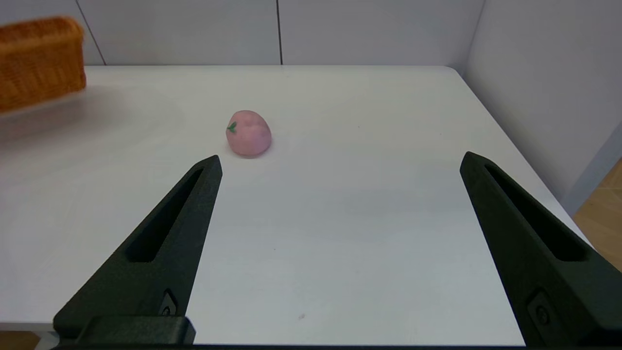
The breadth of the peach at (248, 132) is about 2.3 in.
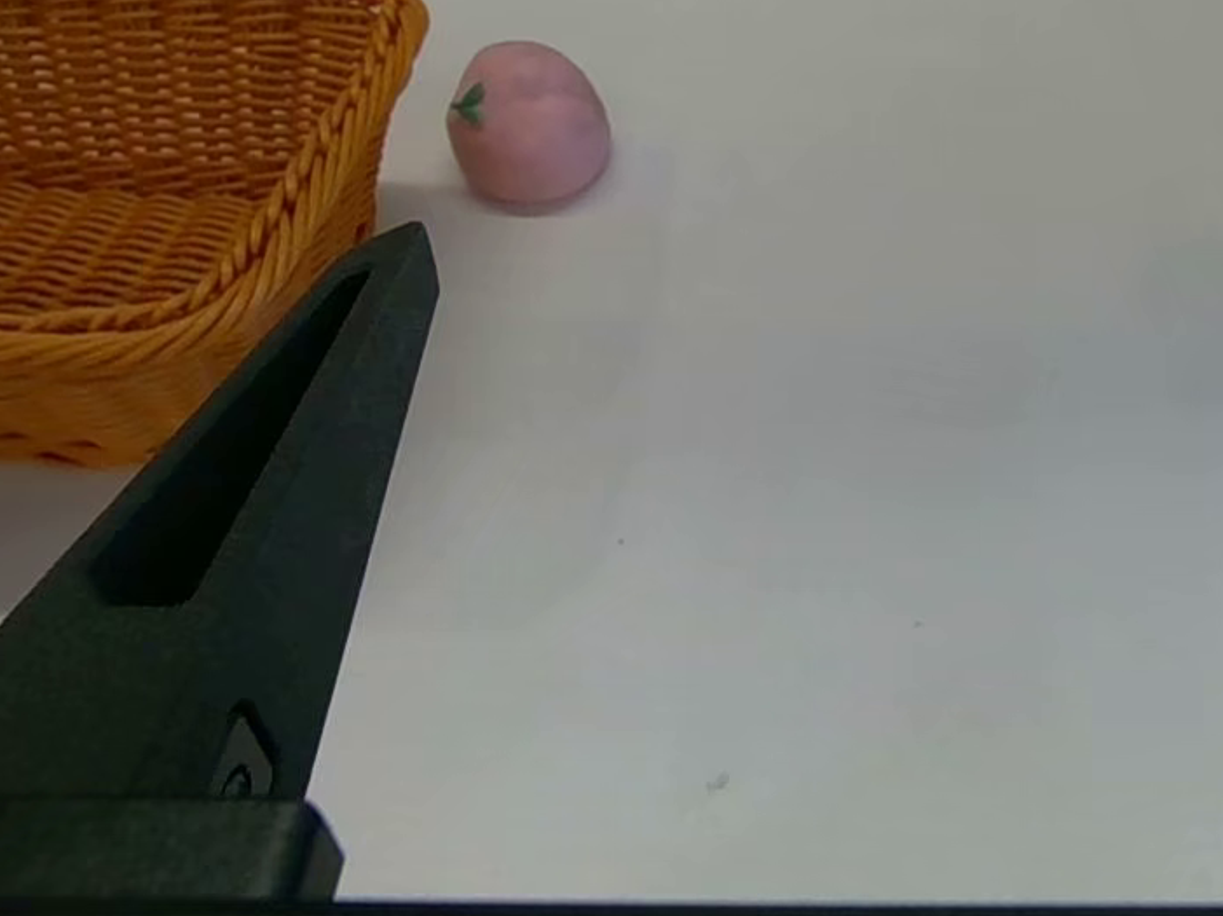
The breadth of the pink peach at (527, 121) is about 2.3 in.
